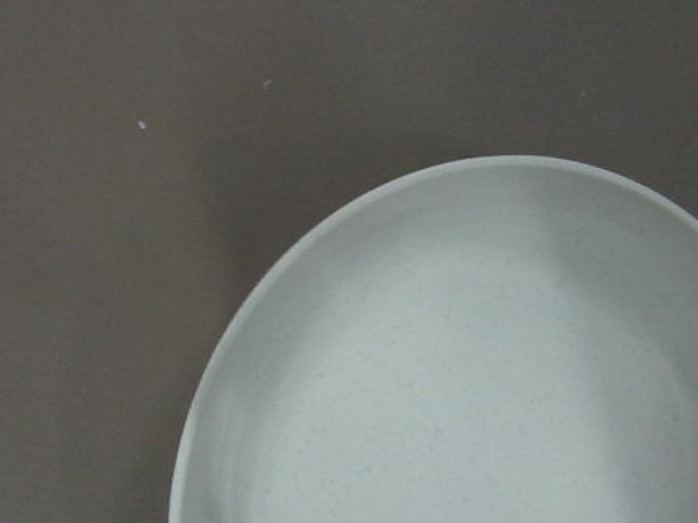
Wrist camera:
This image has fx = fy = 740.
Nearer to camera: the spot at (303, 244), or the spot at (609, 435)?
The spot at (303, 244).
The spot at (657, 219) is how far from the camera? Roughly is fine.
23 cm.
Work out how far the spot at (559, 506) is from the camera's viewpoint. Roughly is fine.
25 cm.
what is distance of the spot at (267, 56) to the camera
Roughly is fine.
22 cm.
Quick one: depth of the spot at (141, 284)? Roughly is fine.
21 cm.
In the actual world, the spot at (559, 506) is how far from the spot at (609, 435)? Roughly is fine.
3 cm.
